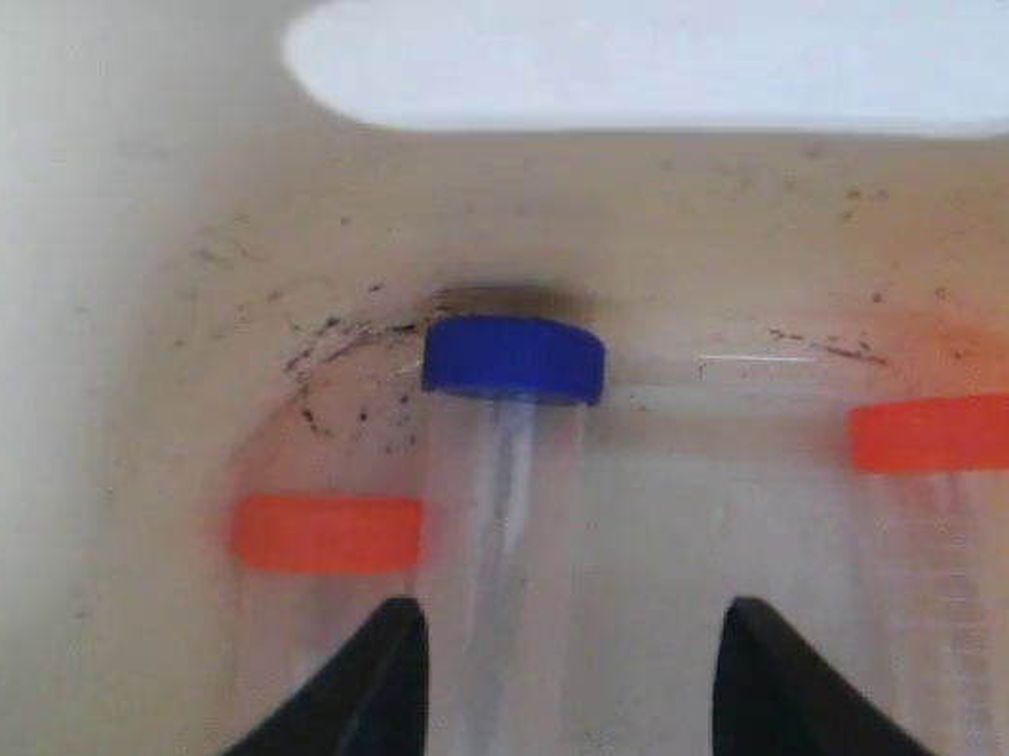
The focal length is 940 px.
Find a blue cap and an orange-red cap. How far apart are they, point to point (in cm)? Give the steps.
Blue cap: at (543, 360), depth: about 16.6 cm
Orange-red cap: at (985, 429), depth: about 16.9 cm
Difference in the image plane: about 8.0 cm
Depth difference = 16.9 - 16.6 = 0.3 cm
Distance = sqrt(difference in the image plane^2 + depth difference^2) = sqrt(8.0^2 + 0.3^2) = 8.0 cm
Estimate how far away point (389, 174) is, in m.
0.122
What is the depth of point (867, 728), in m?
0.086
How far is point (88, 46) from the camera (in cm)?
9.0
